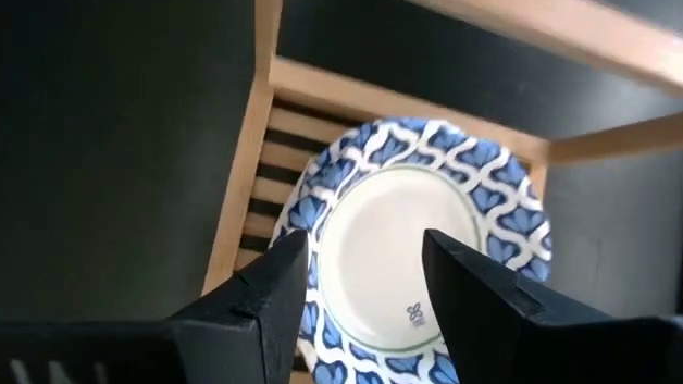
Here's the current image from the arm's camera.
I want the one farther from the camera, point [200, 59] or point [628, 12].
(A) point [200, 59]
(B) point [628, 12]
(B)
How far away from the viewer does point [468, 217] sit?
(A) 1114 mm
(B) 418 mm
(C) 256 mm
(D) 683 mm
(C)
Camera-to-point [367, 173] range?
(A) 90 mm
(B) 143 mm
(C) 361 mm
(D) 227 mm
(D)
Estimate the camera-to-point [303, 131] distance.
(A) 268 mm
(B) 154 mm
(A)
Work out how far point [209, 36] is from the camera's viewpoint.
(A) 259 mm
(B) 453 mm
(A)
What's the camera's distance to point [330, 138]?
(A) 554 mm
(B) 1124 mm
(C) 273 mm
(C)
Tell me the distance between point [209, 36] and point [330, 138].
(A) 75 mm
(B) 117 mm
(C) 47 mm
(B)
